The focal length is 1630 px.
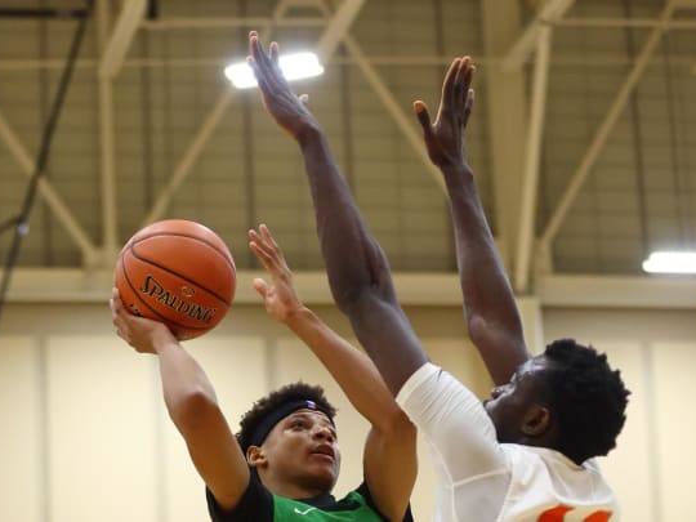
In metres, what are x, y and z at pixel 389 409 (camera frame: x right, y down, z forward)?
(0.14, 0.49, 5.35)

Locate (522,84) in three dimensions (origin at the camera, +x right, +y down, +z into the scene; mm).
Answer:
(1850, -1871, 17320)

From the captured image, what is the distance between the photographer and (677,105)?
17856 millimetres

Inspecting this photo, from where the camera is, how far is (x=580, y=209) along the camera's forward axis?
17593 mm

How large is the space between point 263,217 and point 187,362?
12.3 meters

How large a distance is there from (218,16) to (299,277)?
117 inches

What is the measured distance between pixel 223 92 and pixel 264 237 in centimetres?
1199

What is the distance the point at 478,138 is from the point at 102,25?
4115 mm

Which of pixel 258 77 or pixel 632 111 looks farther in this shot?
pixel 632 111

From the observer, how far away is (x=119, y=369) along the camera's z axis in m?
16.2

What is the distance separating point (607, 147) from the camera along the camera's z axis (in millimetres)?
17675

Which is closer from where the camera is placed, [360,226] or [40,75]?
[360,226]

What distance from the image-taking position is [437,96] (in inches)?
693

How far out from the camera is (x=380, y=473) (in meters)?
5.51

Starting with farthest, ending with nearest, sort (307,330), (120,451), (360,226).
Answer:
1. (120,451)
2. (307,330)
3. (360,226)

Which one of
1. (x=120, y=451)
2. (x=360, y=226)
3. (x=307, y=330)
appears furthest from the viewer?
(x=120, y=451)

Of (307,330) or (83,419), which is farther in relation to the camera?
(83,419)

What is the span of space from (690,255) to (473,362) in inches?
105

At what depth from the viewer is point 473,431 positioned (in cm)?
376

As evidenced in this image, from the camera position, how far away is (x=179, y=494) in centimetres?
1596

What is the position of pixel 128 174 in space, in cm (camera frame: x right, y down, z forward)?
(-227, -89, 1682)

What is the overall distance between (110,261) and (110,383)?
122 centimetres

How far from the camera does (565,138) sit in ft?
57.7
